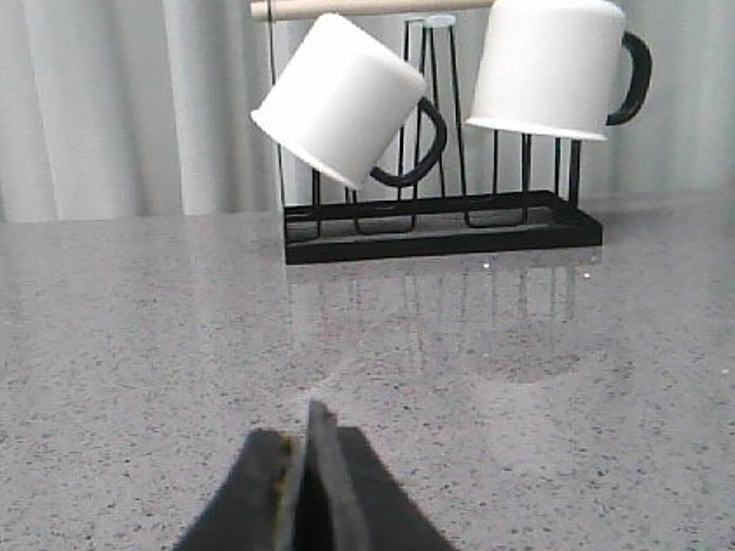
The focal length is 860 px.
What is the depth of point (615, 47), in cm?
54.5
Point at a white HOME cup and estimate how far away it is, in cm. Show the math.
Location: (344, 95)
Edges: (319, 170), (399, 58)
Apparent span = √((399 − 319)² + (170 − 58)²) = 138 px
Real span ≈ 8.4 cm
Distance from the camera = focal length × real span ÷ apparent span = 860 × 8.4 ÷ 138 = 52.3 cm
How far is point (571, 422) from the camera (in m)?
0.36
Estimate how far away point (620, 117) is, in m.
0.60
